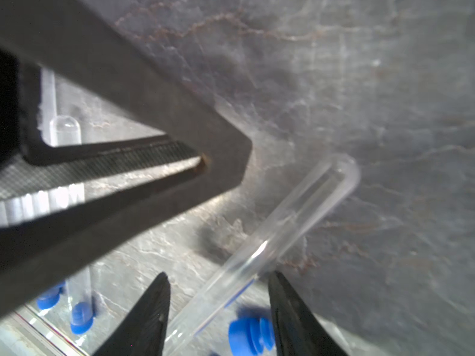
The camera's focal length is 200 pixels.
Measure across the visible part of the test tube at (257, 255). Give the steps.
Real size ≈ 1.7 cm
Endpoints: (244, 242), (271, 269)
Size in the image = √((271 - 244)² + (269 - 242)²) = 38 px
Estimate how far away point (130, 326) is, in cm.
6.5
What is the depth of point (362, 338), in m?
0.089
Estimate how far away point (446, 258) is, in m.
0.070
